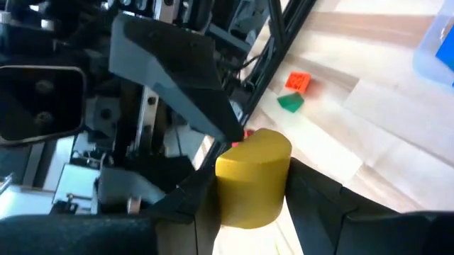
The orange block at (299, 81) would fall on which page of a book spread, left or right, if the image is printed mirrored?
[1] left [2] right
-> 1
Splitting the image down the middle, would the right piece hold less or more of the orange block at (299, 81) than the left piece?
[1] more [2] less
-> 1
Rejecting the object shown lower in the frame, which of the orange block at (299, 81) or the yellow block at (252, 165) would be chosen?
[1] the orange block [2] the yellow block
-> 1
